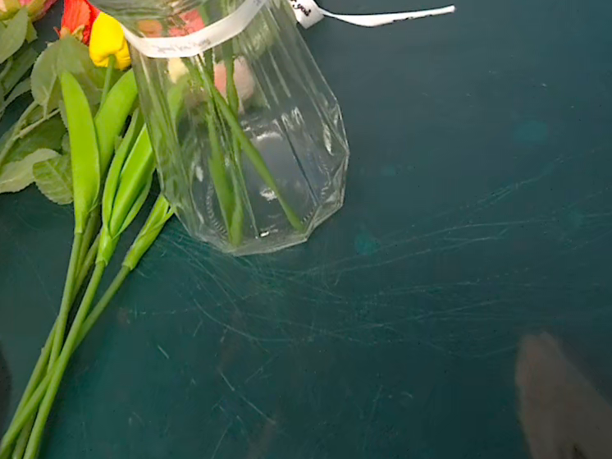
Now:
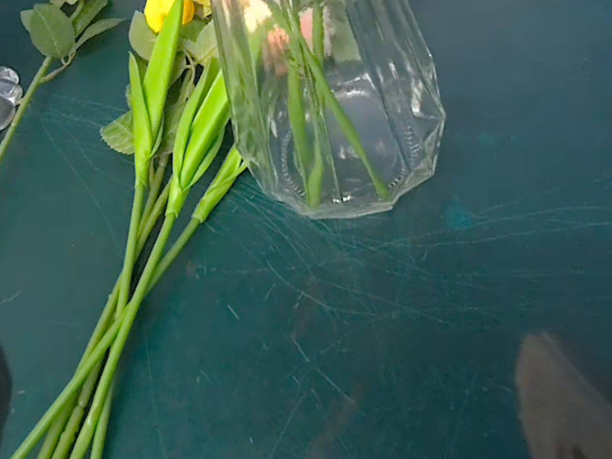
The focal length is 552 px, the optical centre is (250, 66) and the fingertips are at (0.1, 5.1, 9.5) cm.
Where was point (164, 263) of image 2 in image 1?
[95, 312]
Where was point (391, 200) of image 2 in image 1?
[306, 232]
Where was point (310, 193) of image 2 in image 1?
[233, 232]
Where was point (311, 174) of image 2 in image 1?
[232, 214]
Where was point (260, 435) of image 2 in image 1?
out of view
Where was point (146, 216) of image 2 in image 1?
[80, 266]
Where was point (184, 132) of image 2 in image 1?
[114, 182]
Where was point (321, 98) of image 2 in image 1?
[237, 144]
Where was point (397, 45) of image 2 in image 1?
[304, 92]
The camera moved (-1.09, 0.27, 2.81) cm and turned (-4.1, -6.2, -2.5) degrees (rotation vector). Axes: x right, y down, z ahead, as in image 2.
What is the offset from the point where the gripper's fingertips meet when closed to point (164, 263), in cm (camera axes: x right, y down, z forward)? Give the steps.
Same point in image 1: (95, 312)
Lens distortion: small, but non-square pixels can throw off triangulation
Estimated depth ≈ 30.6 cm
Right of the camera ≈ -4.8 cm
Down from the camera ≈ 10.2 cm
From the fingertips = (right, down, depth) - fingertips = (-4.8, 10.2, 30.6) - (0.1, 5.1, 9.5) = (-4.9, 5.1, 21.1) cm
If I closed now, would that point be between the fingertips? no
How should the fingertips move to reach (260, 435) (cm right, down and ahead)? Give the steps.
Same point in image 1: out of view, so can't triangulate
Estimated depth ≈ 24.1 cm
Right of the camera ≈ 0.4 cm
Down from the camera ≈ 15.1 cm
From the fingertips = (right, down, depth) - fingertips = (0.4, 15.1, 24.1) - (0.1, 5.1, 9.5) = (0.3, 10.0, 14.6) cm
If I closed now, would that point be between the fingertips? no
